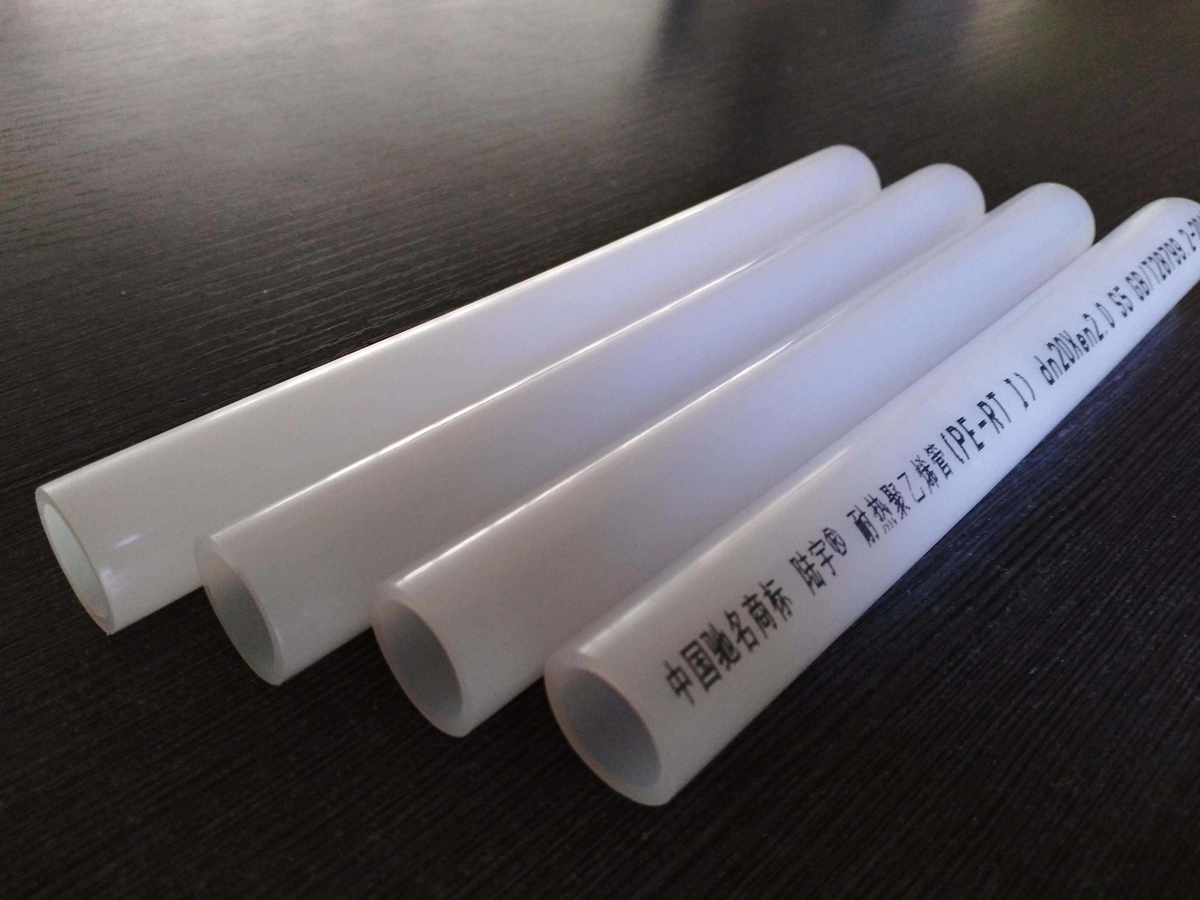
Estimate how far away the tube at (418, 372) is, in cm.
15.8
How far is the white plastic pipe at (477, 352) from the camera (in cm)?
15.8
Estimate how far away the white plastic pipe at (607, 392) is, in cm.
15.4
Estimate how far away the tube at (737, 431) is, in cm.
15.1
